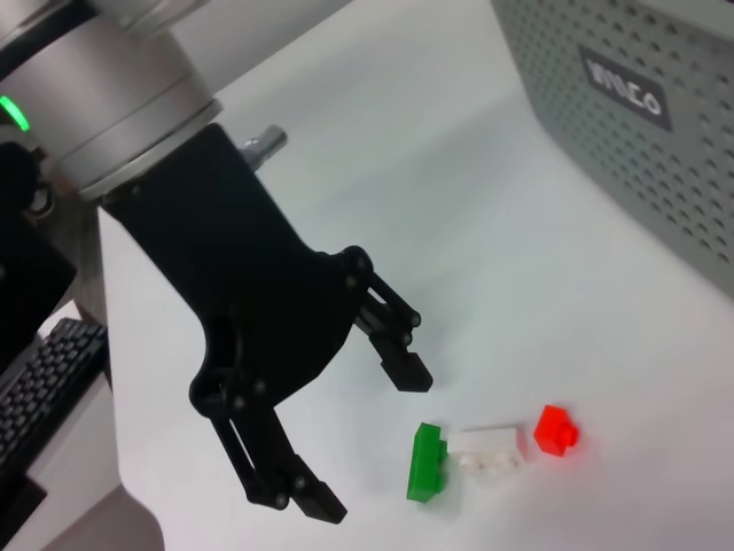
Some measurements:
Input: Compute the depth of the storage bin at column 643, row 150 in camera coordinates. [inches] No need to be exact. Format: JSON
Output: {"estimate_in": 11}
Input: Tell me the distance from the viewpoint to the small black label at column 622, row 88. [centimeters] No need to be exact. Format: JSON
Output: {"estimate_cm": 27}
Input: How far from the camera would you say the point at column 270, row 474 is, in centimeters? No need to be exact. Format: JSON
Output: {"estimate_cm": 25}
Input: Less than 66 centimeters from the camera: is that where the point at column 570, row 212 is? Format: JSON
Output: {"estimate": true}
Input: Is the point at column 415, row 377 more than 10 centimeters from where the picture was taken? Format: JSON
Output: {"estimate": true}
